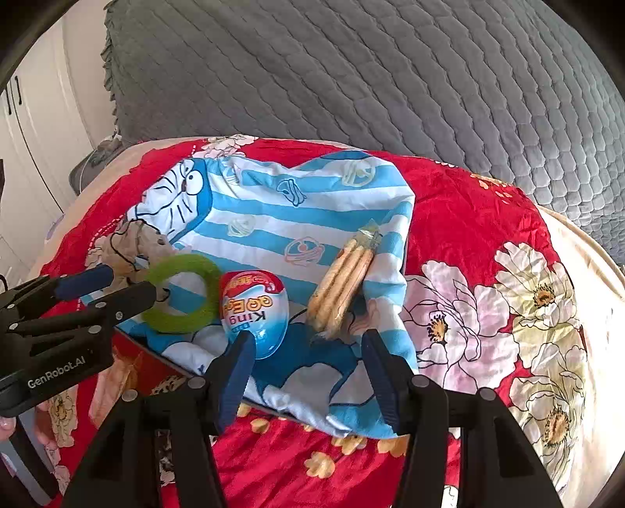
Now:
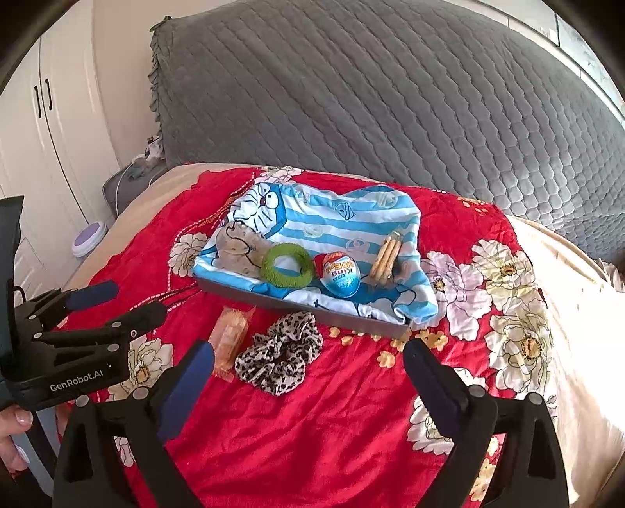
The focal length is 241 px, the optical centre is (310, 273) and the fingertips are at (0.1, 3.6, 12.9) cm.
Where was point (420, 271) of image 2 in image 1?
[396, 327]
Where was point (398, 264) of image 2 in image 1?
[363, 298]
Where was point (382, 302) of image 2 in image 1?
[321, 372]
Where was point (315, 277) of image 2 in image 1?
[218, 315]
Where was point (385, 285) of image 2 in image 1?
[335, 334]
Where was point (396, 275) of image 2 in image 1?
[358, 317]
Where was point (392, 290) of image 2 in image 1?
[343, 351]
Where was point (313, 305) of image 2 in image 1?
[198, 373]
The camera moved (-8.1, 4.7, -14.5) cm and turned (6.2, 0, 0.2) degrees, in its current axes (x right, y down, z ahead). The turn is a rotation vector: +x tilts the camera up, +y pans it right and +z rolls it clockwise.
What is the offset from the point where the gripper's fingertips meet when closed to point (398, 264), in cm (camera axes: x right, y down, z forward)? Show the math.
Match in image 1: (363, 298)
Lens distortion: small
Without the rotation = (363, 298) rotated by (-6.2, 0, -0.2) degrees = (364, 325)
Shift in y = 325 - 264 = 61 px
Pixels from centre = 325 - 273 = 52 px
Depth = (focal length * move down - pixels from centre * move ahead) / shift = (241 * 4.7 - 52 * (-14.5)) / 61 = (1132.7 - (-754)) / 61 = 1886.7 / 61 = 30.9 cm
Right of the camera ≈ 11.8 cm
Down from the camera ≈ -1.1 cm
From the fingertips = (right, down, depth) - fingertips = (11.8, -1.1, 30.9) - (0.1, 3.6, 12.9) = (11.7, -4.7, 18.0) cm
If I closed now, would that point be between the fingertips? no
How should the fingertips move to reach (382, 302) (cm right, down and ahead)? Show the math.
Match in image 1: (321, 372)
Lens distortion: small
Without the rotation = (321, 372) rotated by (-6.2, 0, -0.2) degrees = (322, 404)
Shift in y = 404 - 302 = 102 px
Pixels from centre = 404 - 273 = 131 px
Depth = (focal length * move down - pixels from centre * move ahead) / shift = (241 * 4.7 - 131 * (-14.5)) / 102 = (1132.7 - (-1899.5)) / 102 = 3032.2 / 102 = 29.7 cm
Right of the camera ≈ 9.2 cm
Down from the camera ≈ 3.8 cm
From the fingertips = (right, down, depth) - fingertips = (9.2, 3.8, 29.7) - (0.1, 3.6, 12.9) = (9.1, 0.2, 16.8) cm
If I closed now, would that point be between the fingertips? no
